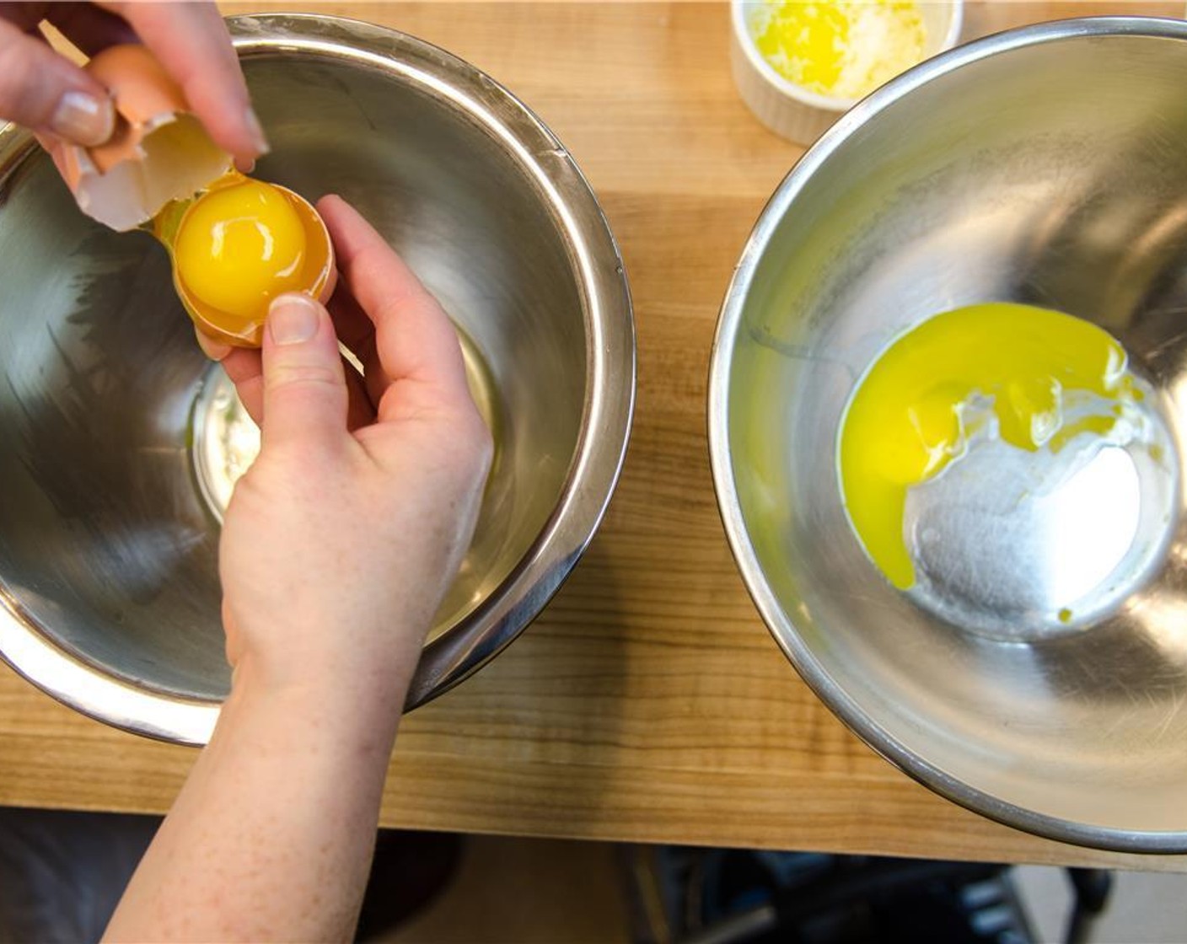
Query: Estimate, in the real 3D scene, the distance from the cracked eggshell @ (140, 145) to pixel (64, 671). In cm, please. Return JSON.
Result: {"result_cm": 15.3}
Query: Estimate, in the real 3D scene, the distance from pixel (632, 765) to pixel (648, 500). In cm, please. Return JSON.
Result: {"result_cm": 8.8}
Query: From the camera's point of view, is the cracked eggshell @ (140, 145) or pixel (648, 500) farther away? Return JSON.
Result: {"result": "pixel (648, 500)"}
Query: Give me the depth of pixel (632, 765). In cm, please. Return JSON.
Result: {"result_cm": 46.1}
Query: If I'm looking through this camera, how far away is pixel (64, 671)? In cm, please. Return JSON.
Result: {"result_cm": 40.8}
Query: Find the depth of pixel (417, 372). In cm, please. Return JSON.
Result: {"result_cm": 38.8}
